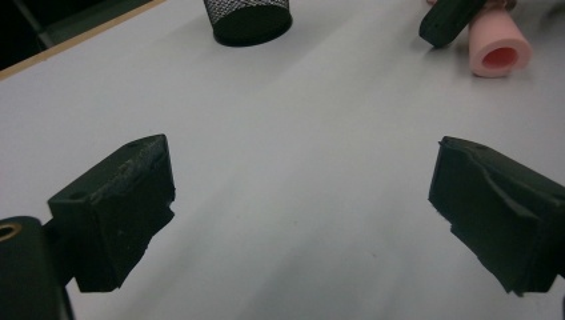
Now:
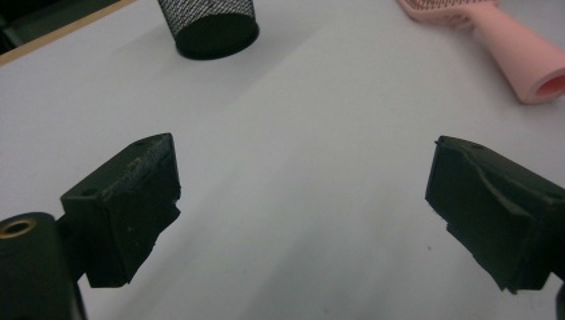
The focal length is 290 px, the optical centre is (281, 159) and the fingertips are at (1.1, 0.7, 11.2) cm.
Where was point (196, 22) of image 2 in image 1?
[233, 12]
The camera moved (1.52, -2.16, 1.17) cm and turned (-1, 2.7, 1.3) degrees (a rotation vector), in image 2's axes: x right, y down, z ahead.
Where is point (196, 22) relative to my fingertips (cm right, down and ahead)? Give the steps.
In image 1: (233, 12)
Lens distortion: small
Without the rotation = (233, 12) rotated by (1, -2.7, -1.3) degrees = (215, 5)
Parallax in x = 215 - 196 = 19 px
Pixels from centre = 215 - 281 = -66 px
Depth = (focal length * move right - pixels from centre * move ahead) / parallax = (290 * 1.52 - (-66) * 1.17) / 19 = (440.8 - (-77.22)) / 19 = 518.02 / 19 = 27.3 cm
Right of the camera ~ -8.0 cm
Down from the camera ~ -13.1 cm
Offset = (right, down, depth) - fingertips = (-8.0, -13.1, 27.3) - (1.1, 0.7, 11.2) = (-9.1, -13.8, 16.1) cm
Would the fingertips close on that exact spot? no
